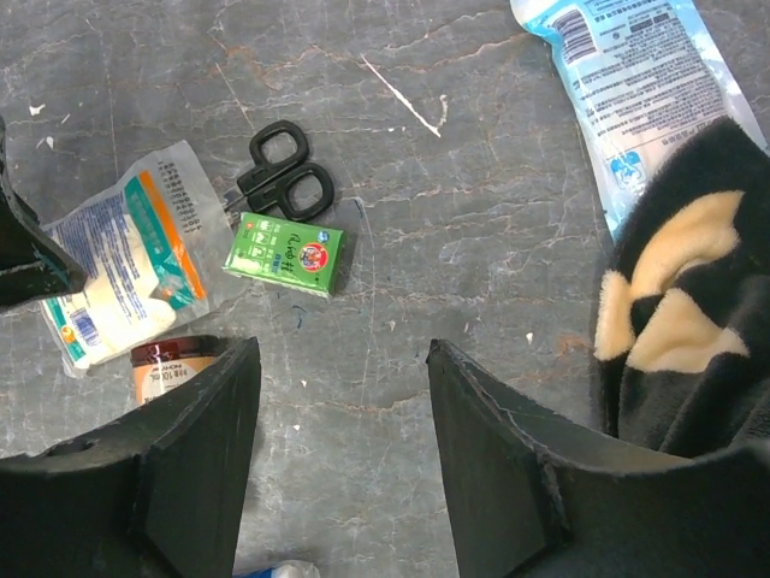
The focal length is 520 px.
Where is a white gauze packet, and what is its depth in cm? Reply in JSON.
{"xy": [650, 84], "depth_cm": 26.7}
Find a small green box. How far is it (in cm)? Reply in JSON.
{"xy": [285, 252], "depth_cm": 27.5}
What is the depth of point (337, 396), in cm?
28.3
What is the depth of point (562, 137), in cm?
28.5
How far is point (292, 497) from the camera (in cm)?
27.9
